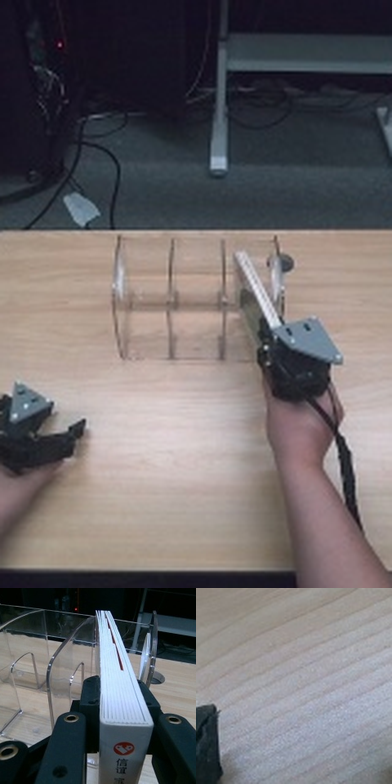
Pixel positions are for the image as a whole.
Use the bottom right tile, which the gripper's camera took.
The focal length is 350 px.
the depth at the spot at 357,738 in centimetres?
=> 11.4 centimetres
Does the gap between the lens and the spot at 331,627 exceed 20 centimetres? Yes or no?
=> no
I want to know how far the spot at 272,611 is from the camera. I need it in centimetres.
=> 14.5 centimetres
What's the z-distance of the spot at 243,664 from the camera in centimetres?
=> 12.9 centimetres
